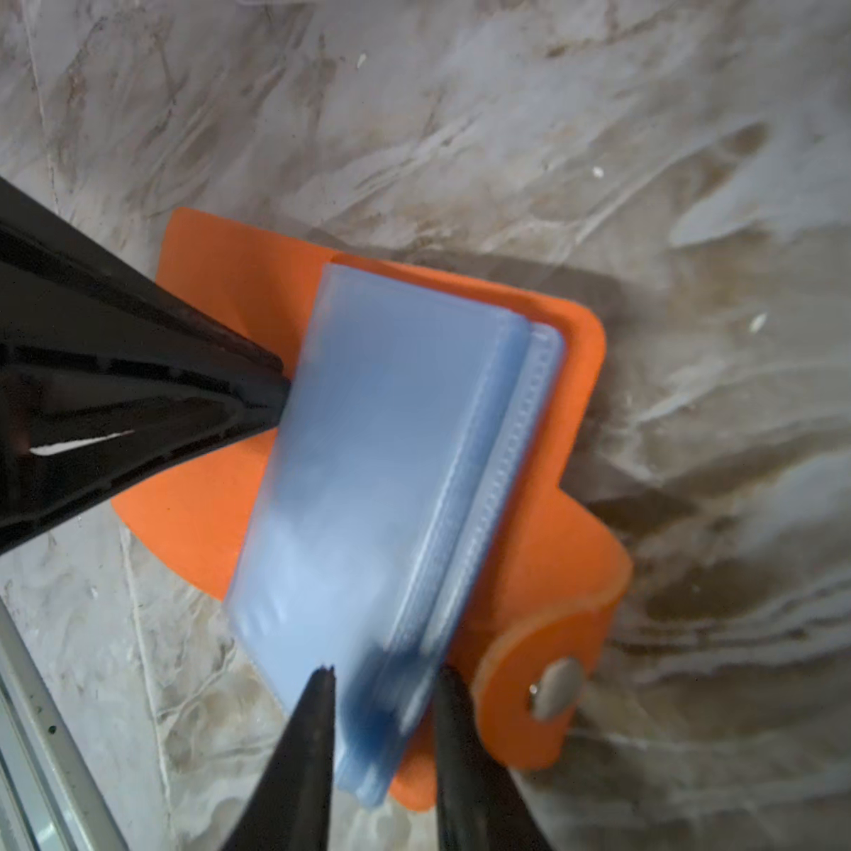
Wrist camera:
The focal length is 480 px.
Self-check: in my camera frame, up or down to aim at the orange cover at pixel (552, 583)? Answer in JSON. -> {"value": "up"}
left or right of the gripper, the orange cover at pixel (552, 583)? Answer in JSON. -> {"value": "right"}
